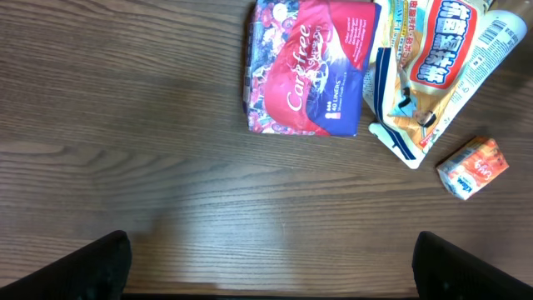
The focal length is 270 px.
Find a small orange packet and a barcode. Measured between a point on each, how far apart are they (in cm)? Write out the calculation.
Small orange packet: at (475, 166), depth ≈ 35.2 cm
Barcode: at (496, 26), depth ≈ 28.1 cm
Offset in the image plane ≈ 15.4 cm
Depth offset = 35.2 - 28.1 = 7.1 cm
Distance = √(offset in the image plane² + depth offset²) = √(15.4² + 7.1²) = 17.0 cm
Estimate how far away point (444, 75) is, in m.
0.258
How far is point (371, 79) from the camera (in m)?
0.263
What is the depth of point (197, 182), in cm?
33.5
